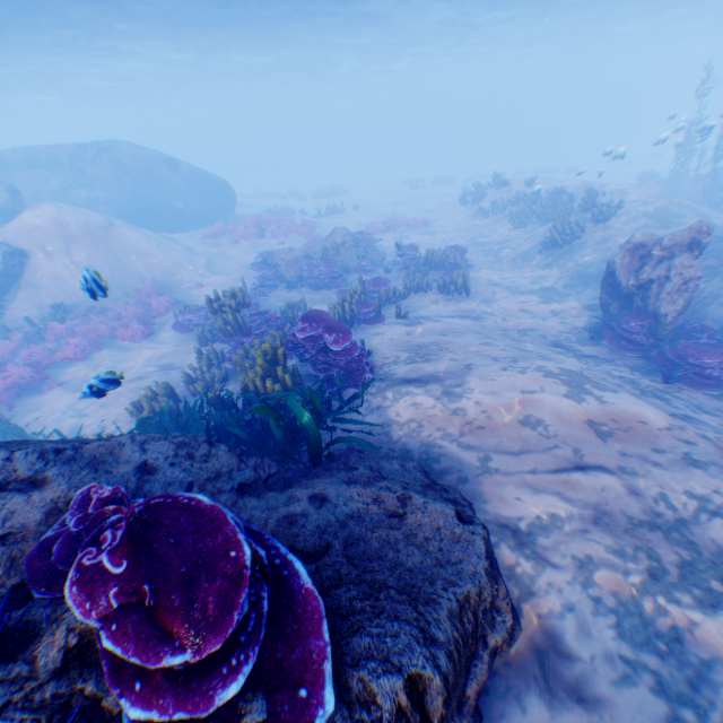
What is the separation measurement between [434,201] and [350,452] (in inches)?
1196

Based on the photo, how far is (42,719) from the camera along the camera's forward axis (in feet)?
5.86

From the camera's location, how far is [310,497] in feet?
11.5

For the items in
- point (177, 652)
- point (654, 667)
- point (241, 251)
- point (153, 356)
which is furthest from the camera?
point (241, 251)

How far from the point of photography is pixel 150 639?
5.23 feet

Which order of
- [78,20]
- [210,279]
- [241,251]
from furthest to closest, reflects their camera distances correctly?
[78,20]
[241,251]
[210,279]

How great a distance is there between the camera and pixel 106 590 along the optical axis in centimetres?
173

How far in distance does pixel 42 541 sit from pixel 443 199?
33.8 metres

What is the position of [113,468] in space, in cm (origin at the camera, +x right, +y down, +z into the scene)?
(-226, 97, 330)

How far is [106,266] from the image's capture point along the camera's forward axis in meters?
15.6

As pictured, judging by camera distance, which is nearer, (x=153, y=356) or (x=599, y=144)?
(x=153, y=356)

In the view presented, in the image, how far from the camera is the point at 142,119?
79688 mm

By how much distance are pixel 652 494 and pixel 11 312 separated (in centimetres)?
2021

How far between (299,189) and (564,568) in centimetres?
5224

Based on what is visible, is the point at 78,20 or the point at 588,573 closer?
the point at 588,573

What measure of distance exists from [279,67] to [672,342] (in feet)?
161

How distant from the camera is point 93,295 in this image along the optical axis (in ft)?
21.5

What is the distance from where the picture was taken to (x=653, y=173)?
83.0 feet

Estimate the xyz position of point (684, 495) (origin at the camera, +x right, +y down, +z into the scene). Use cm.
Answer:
(368, 153, 412)

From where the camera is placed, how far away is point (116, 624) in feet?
5.43

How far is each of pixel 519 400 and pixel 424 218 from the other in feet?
67.1

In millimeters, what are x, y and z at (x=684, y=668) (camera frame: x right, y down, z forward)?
(2595, 2467, 2908)

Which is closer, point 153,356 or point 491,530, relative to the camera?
point 491,530
